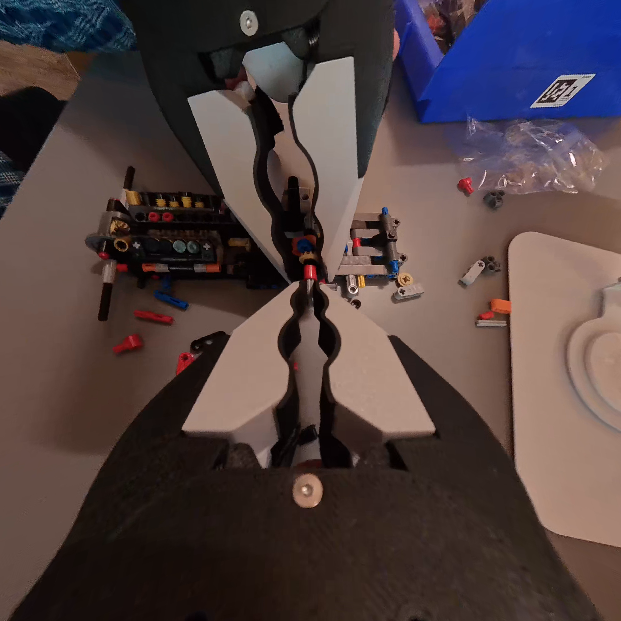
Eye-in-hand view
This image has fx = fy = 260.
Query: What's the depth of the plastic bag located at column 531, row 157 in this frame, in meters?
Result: Depth: 0.250 m.
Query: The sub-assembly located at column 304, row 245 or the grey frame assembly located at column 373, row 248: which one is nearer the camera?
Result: The sub-assembly is nearer the lens.
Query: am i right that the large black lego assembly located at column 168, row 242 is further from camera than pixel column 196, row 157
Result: Yep
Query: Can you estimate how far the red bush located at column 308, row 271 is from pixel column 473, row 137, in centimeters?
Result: Close to 25.0 cm.
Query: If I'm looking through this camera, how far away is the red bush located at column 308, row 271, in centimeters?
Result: Maybe 14.8 cm.
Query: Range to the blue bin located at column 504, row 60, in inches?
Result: Around 8.3 in.
